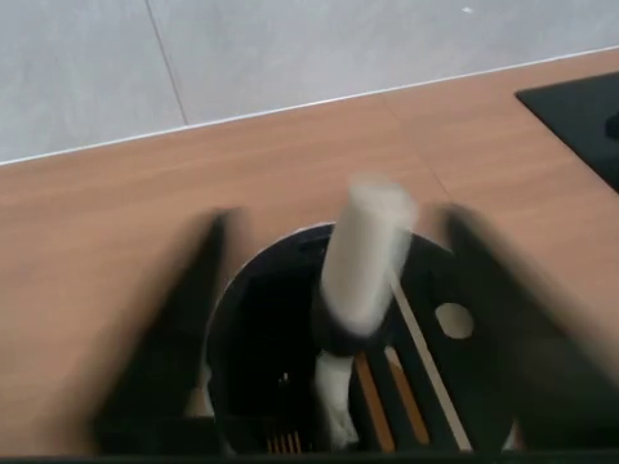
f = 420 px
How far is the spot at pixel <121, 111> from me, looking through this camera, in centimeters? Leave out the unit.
60.4
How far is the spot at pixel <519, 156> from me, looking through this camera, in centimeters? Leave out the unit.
55.7
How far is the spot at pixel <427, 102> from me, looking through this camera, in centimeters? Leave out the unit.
64.5
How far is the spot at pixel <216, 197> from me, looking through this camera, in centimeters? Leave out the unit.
52.1
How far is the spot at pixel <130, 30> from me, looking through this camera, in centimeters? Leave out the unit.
52.6
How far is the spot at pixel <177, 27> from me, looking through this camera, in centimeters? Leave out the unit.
53.7
